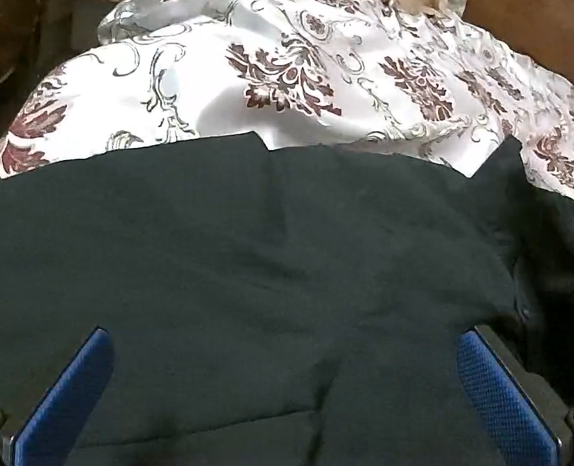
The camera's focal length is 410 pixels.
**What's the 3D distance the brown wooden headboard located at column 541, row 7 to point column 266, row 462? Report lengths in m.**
Just about 1.735 m.

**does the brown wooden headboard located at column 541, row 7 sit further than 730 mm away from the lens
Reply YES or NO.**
YES.

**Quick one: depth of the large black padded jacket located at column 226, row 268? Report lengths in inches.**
Maybe 8.8 in.

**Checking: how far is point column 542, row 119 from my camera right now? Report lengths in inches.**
About 31.5 in.

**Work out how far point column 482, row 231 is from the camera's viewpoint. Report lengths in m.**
Around 0.336 m.

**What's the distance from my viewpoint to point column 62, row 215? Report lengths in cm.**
Point column 62, row 215 sits about 20.4 cm away.

